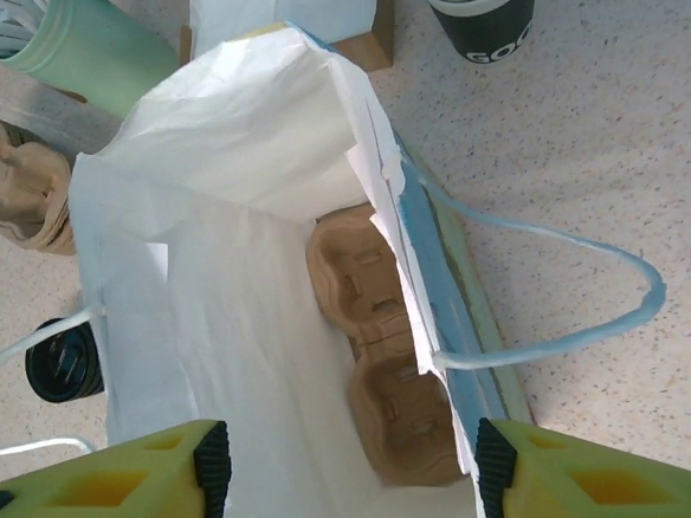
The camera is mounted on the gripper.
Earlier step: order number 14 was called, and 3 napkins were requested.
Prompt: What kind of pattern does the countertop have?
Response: Small speckles

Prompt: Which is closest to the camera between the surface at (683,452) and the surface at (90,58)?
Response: surface at (683,452)

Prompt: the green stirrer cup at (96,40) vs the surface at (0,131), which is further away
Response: surface at (0,131)

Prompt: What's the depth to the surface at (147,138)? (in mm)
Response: 206

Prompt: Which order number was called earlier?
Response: Order number 14

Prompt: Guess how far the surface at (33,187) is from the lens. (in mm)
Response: 518

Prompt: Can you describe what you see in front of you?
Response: I'm looking down into an open paper bag with a white interior, and a brown molded drink carrier is inside it. The bag sits on a pale speckled counter, with a green cup holding white sticks, more brown carriers and a couple of dark cup-like items around it. The yellow and black tips of my gripper show at the bottom of the view.

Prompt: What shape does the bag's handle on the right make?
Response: A curved loop

